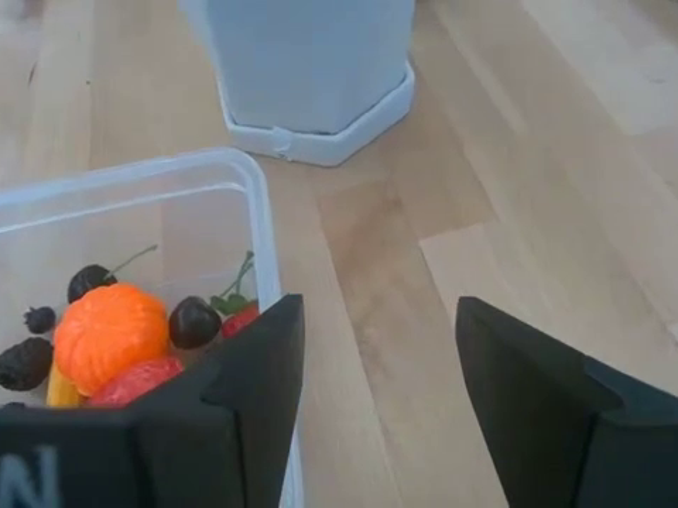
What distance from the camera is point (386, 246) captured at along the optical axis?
0.25 meters

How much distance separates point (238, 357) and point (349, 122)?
20.9cm

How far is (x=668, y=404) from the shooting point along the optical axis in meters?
0.06

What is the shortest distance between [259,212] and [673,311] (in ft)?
0.64

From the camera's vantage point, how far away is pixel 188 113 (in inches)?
12.58

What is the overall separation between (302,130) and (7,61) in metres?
0.29

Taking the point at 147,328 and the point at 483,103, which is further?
the point at 483,103

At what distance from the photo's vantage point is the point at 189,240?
0.24 m

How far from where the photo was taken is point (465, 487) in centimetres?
18.8

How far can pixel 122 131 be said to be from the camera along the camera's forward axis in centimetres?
31.7

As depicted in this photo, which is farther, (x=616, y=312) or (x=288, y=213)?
(x=288, y=213)

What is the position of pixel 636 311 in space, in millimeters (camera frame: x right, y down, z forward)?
(140, 27, 218)

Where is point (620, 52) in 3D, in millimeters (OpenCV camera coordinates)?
(185, -132, 305)

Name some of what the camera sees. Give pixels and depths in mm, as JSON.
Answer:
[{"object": "tupperware", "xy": [252, 184], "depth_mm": 187}]

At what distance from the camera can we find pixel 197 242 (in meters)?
0.24

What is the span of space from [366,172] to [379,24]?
0.08 metres

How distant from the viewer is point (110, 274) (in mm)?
232

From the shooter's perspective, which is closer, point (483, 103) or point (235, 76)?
point (235, 76)
